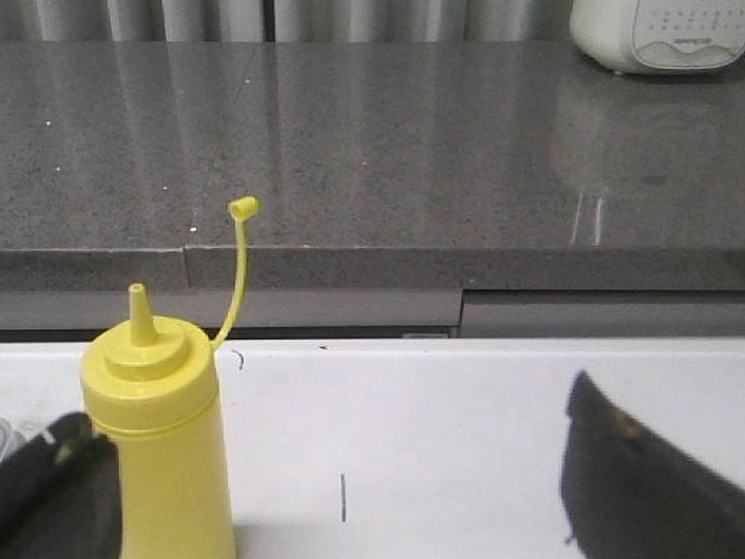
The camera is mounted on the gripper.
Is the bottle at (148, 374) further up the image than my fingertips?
yes
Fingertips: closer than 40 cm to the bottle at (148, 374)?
yes
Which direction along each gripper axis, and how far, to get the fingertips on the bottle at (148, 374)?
8.1 cm left; 8.5 cm down; 17.7 cm forward
